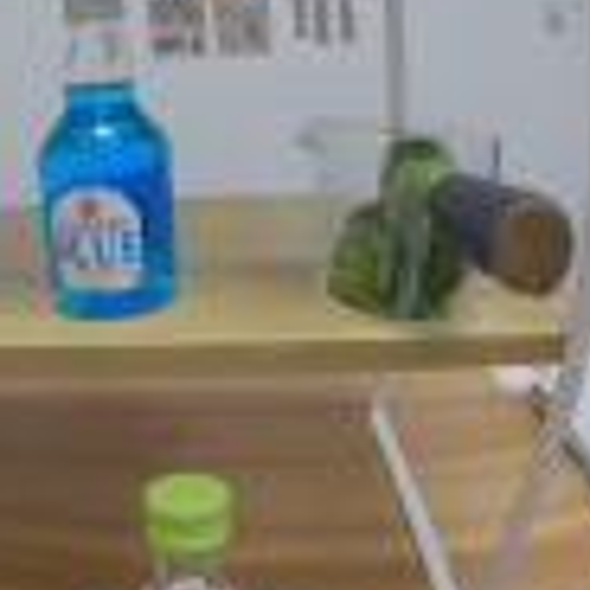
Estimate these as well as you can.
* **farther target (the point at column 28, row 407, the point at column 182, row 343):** the point at column 28, row 407
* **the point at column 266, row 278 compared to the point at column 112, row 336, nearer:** the point at column 112, row 336
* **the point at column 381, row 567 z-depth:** 26.5 centimeters
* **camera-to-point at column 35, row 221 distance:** 27.4 centimeters
